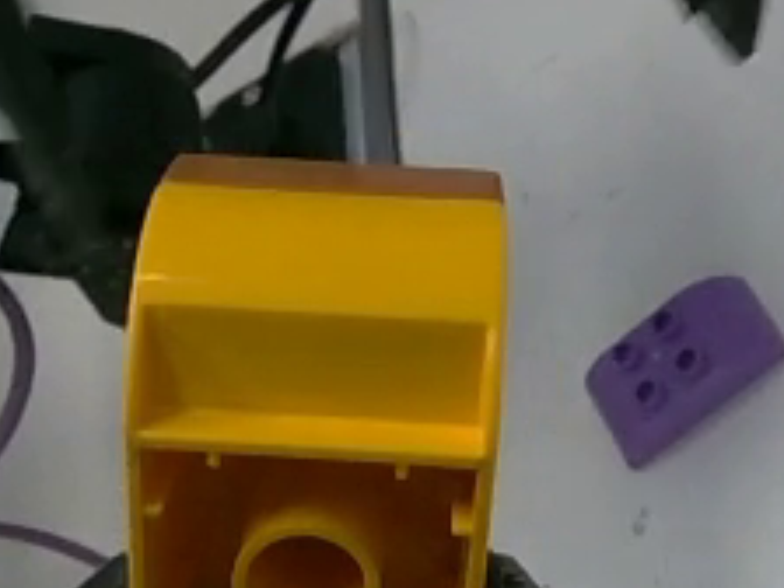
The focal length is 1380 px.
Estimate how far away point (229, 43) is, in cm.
62.4
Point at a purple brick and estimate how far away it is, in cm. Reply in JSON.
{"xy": [708, 344], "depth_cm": 41.9}
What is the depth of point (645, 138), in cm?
47.7
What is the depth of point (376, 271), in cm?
11.7
